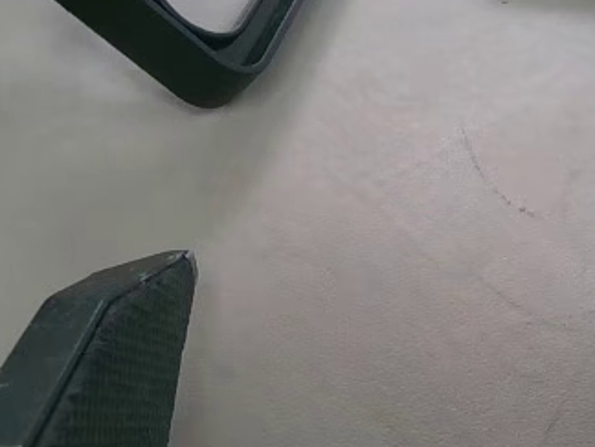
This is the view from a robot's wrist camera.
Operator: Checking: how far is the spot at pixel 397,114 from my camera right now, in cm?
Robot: roughly 13.3 cm
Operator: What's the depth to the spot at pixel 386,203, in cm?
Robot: roughly 11.9 cm
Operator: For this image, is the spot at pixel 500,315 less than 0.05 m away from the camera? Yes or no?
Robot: no
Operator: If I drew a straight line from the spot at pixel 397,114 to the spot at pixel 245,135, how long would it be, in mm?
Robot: roughly 28 mm
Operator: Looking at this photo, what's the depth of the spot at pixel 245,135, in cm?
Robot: roughly 13.5 cm
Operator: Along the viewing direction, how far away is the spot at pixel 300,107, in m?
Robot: roughly 0.138 m
